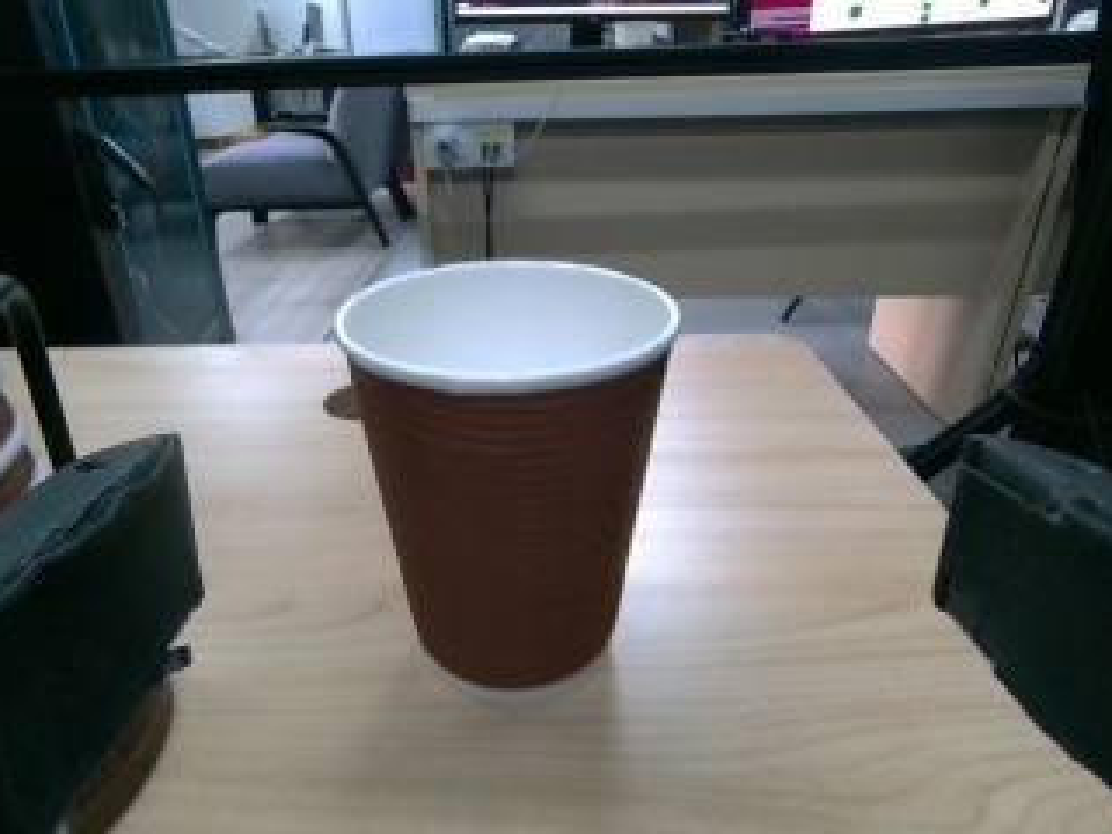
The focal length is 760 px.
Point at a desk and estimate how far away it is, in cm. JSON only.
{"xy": [741, 178], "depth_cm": 144.6}
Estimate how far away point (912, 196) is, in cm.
143.9
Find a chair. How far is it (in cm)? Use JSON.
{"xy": [307, 168], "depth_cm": 305.0}
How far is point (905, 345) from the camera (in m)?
1.902
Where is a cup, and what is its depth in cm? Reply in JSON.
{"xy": [516, 470], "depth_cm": 17.0}
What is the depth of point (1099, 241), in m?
1.070
